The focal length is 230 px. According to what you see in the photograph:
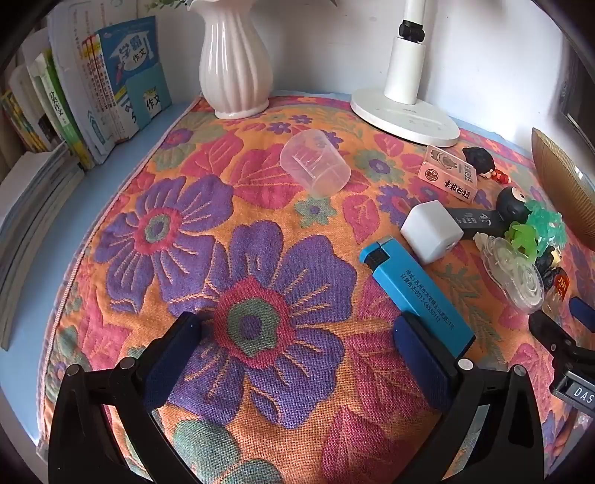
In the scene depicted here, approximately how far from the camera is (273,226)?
0.457 feet

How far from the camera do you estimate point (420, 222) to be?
115mm

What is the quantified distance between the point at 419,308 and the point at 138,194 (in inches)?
8.59

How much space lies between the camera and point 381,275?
4.42 inches

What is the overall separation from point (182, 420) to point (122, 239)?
0.421ft

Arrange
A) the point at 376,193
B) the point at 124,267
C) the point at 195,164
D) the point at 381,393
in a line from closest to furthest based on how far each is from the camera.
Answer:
1. the point at 381,393
2. the point at 124,267
3. the point at 376,193
4. the point at 195,164

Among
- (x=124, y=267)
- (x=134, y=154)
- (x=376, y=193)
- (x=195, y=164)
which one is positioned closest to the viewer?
(x=124, y=267)

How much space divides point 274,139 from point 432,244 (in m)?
0.16

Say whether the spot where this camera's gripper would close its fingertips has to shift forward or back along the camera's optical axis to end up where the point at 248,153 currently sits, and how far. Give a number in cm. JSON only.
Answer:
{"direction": "forward", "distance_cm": 5.4}

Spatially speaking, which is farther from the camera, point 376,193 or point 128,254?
point 376,193

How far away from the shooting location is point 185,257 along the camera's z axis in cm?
12.6

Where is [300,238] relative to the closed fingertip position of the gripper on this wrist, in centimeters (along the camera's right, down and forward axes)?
(0.4, -4.1, 0.4)

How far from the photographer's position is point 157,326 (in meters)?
0.10

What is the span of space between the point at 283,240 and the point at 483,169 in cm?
22.2

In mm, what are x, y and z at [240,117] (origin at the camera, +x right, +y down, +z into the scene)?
(-66, -160, 241)

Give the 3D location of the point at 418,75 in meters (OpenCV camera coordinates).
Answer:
(0.168, -0.235, 0.208)

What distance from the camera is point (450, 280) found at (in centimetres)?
11.8

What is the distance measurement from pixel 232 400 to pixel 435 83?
488 millimetres

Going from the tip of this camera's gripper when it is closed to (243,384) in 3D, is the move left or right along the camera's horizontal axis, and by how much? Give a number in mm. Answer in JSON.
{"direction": "left", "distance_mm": 23}

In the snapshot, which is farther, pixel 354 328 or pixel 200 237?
pixel 200 237

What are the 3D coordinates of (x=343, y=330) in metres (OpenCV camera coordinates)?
(0.024, 0.040, 0.105)

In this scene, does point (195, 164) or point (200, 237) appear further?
point (195, 164)

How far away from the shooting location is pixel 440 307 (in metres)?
0.10

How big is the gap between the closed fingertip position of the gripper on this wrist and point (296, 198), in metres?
0.07

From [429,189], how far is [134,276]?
22.9 centimetres

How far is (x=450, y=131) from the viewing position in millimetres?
210

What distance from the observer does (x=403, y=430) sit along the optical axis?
0.239ft
